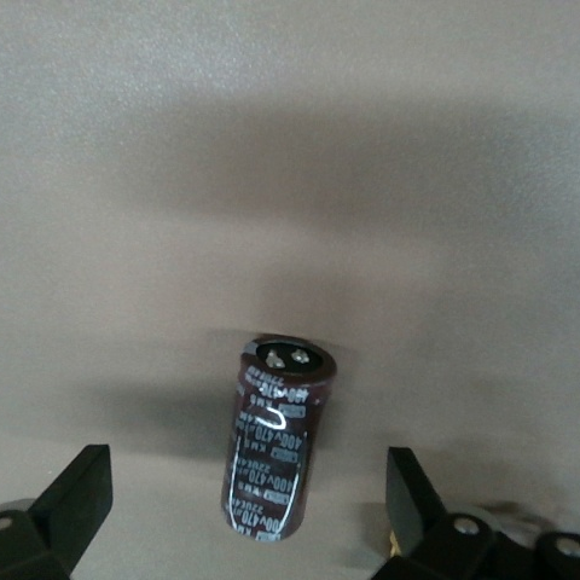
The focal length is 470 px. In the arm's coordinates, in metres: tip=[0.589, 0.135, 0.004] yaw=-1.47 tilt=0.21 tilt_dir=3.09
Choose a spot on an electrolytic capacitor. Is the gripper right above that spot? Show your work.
Electrolytic capacitor: at (277, 453)
Going straight down, the gripper lands at: (248, 472)
Gap right in the picture ≈ 0.011 m
Gap up in the picture ≈ 0.019 m
Picture right, in the arm's axes = (cos(yaw), sin(yaw)) = (cos(-1.47), sin(-1.47)) = (0.101, -0.995)
Picture up, in the arm's axes = (-sin(yaw), cos(yaw)) = (0.995, 0.101)
Move = gap right × picture right + gap up × picture up = 0.011 × (0.101, -0.995) + 0.019 × (0.995, 0.101) = (0.020, -0.009) m
Target = tip + move = (0.589, 0.135) + (0.020, -0.009) = (0.609, 0.126) m
Length of the move = √(0.020² + (-0.009)²) = 0.022 m
Lined up (within 0.02 m)? 0.022 ≥ 0.02, so no
